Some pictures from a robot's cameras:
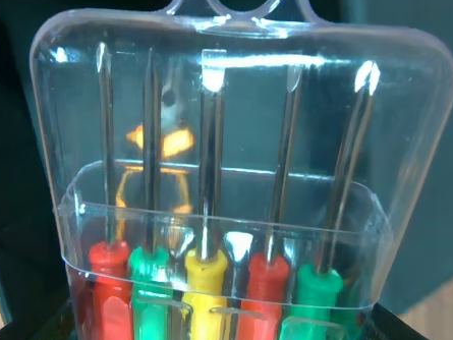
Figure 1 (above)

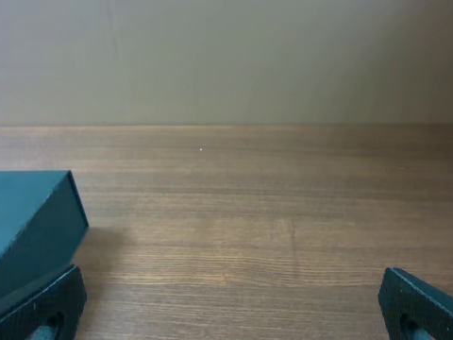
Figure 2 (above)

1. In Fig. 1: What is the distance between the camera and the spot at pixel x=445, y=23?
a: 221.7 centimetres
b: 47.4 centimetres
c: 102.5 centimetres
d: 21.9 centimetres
d
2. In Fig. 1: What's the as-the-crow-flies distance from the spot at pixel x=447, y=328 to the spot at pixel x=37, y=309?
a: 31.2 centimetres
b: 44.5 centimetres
a
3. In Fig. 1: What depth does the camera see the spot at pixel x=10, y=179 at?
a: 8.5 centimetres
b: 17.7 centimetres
b
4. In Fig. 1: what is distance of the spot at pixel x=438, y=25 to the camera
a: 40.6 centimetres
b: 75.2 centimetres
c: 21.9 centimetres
c
